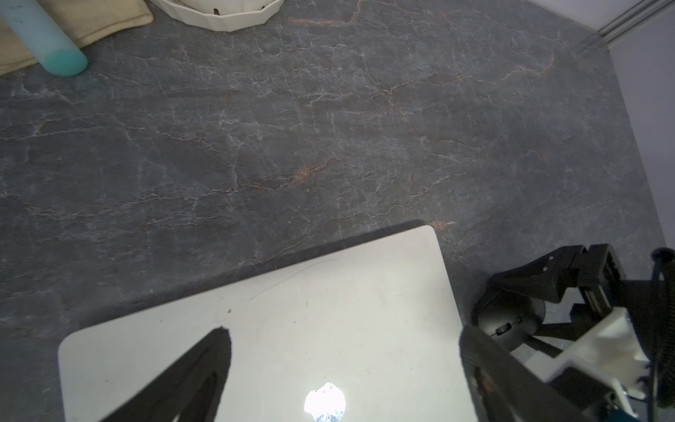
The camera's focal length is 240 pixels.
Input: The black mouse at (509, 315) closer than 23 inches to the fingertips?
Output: yep
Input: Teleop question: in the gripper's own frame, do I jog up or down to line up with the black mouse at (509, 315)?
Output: down
